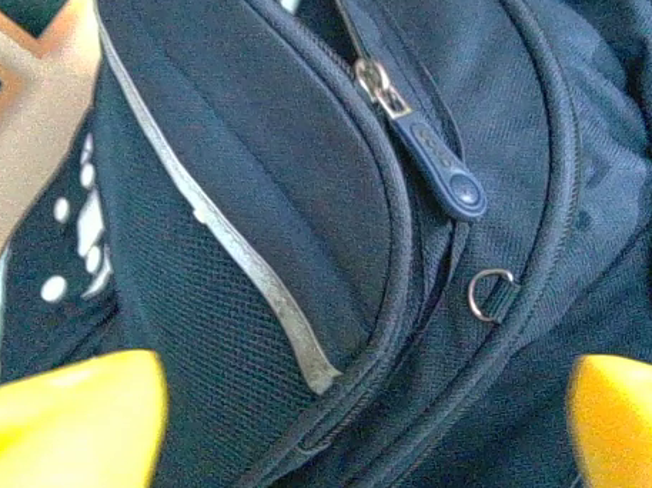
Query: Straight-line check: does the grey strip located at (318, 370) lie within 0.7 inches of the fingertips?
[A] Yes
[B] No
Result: [B] No
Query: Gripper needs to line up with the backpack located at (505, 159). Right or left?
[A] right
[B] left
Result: [A] right
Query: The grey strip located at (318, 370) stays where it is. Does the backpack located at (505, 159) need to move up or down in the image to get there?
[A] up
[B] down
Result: [B] down
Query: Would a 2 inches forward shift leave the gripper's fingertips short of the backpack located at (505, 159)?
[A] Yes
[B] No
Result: [A] Yes
